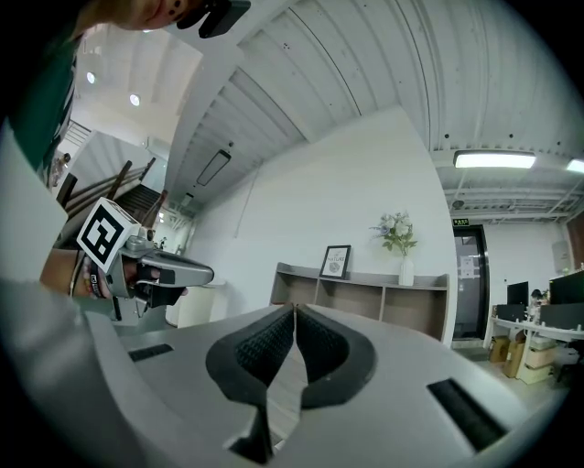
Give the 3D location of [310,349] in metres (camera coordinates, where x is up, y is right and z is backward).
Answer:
(-0.081, 0.013, -0.080)

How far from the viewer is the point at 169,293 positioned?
152 mm

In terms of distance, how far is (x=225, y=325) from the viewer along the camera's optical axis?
0.07m

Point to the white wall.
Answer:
[302, 201]

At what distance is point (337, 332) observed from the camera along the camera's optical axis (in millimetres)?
64

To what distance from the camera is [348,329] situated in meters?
0.07

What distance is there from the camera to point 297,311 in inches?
3.91

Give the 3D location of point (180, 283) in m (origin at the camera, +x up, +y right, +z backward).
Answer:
(-0.066, -0.148, -0.149)

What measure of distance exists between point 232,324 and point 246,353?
0.066ft

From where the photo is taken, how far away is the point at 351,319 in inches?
3.12

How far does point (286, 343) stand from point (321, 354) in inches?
1.13

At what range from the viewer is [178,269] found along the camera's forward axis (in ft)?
0.48

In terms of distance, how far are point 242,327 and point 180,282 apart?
0.14 m

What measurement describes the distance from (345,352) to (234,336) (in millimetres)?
55

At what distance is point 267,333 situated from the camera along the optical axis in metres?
0.07
